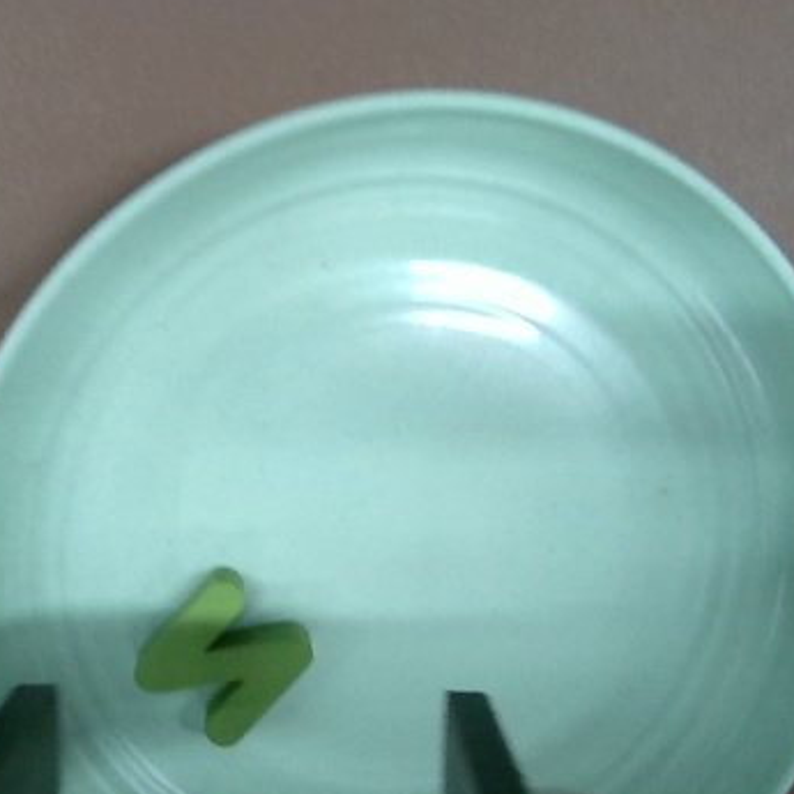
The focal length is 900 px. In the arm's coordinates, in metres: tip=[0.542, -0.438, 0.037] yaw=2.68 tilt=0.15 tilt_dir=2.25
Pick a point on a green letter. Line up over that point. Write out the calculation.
Green letter: pixel (224, 659)
Going straight down, the gripper lands at: (239, 678)
Offset right in the picture ≈ -0.003 m
Offset up in the picture ≈ 0.005 m
Picture right, in the arm's axes = (cos(yaw), sin(yaw)) = (cos(2.68), sin(2.68)) = (-0.895, 0.445)
Picture up, in the arm's axes = (-sin(yaw), cos(yaw)) = (-0.445, -0.895)
Move = offset right · picture right + offset up · picture up = -0.003 · (-0.895, 0.445) + 0.005 · (-0.445, -0.895) = (0.000, -0.006) m
Goal = tip + move = (0.542, -0.438) + (0.000, -0.006) = (0.542, -0.444) m
Length of the move = √(0.000² + (-0.006)²) = 0.006 m
Already lined up (within 0.02 m)? 0.006 < 0.02, so yes
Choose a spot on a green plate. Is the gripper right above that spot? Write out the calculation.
Green plate: pixel (712, 268)
Going straight down, the gripper lands at: (239, 678)
Offset right in the picture ≈ 0.103 m
Offset up in the picture ≈ 0.087 m
Picture right, in the arm's axes = (cos(yaw), sin(yaw)) = (cos(2.68), sin(2.68)) = (-0.895, 0.445)
Picture up, in the arm's axes = (-sin(yaw), cos(yaw)) = (-0.445, -0.895)
Move = offset right · picture right + offset up · picture up = 0.103 · (-0.895, 0.445) + 0.087 · (-0.445, -0.895) = (-0.131, -0.032) m
Goal = tip + move = (0.542, -0.438) + (-0.131, -0.032) = (0.411, -0.470) m
Length of the move = √((-0.131)² + (-0.032)²) = 0.135 m
Lined up (within 0.02 m)? 0.135 ≥ 0.02, so no
